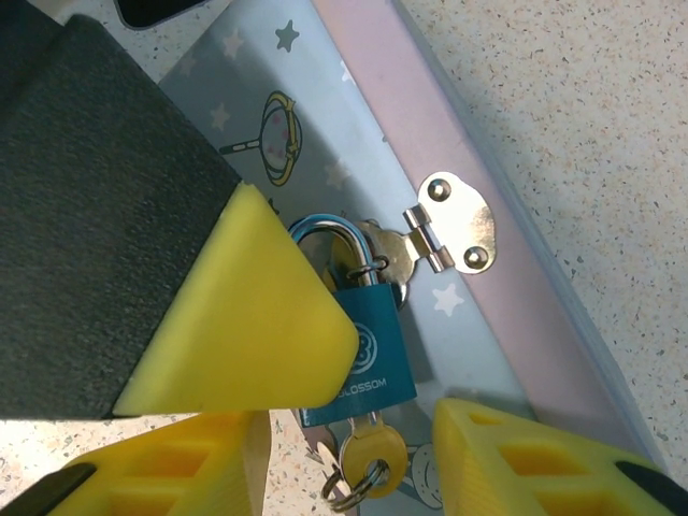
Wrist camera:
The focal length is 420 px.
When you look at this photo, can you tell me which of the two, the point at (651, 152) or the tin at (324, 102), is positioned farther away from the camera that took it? The point at (651, 152).
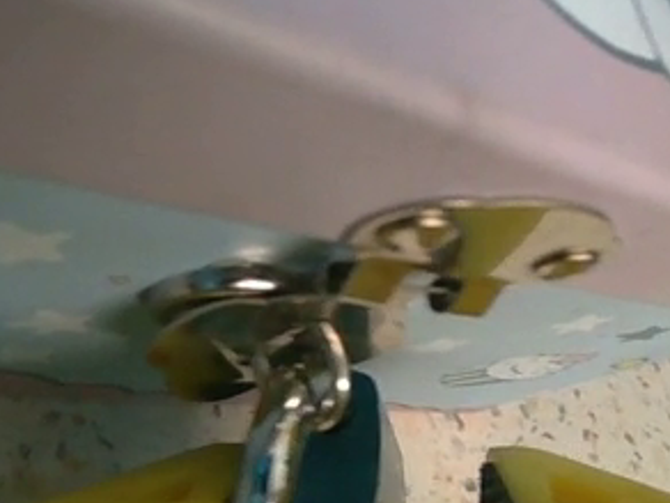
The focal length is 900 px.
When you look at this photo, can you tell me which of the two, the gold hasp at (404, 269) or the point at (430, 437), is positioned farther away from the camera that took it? The point at (430, 437).
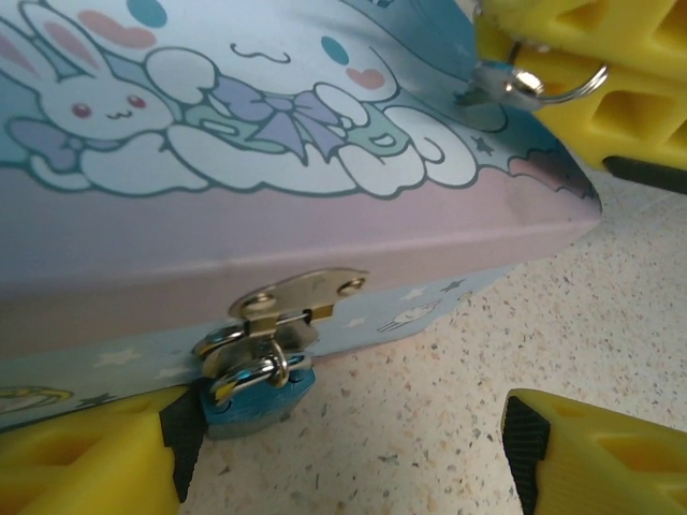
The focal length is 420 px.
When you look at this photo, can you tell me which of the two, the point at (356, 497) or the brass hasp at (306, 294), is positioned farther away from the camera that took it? The point at (356, 497).
